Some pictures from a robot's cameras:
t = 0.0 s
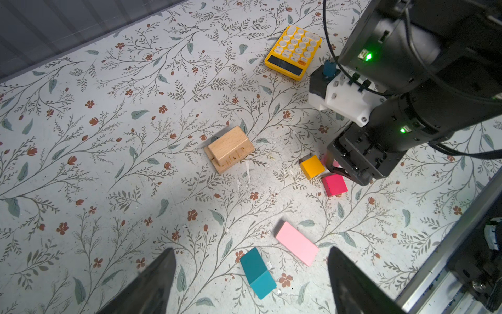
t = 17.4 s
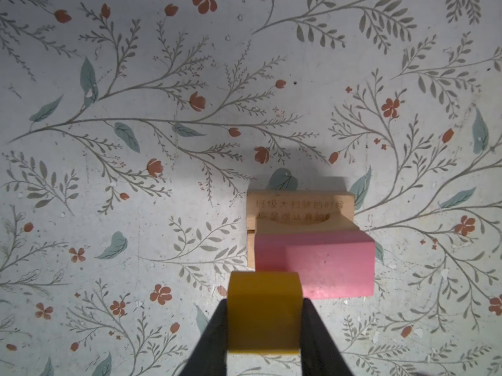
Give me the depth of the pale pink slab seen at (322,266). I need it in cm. About 10.6cm
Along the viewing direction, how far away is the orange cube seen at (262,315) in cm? About 8.6cm
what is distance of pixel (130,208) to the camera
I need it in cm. About 16.8cm
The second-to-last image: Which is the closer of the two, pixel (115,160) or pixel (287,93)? Pixel (115,160)
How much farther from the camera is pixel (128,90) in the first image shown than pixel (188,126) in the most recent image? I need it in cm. 20.1cm
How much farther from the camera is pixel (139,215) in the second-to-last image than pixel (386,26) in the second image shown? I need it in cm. 14.2cm
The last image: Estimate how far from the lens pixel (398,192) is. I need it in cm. About 15.8cm
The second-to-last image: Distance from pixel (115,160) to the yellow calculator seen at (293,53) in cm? About 40.1cm
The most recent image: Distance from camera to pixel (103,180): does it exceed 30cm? No
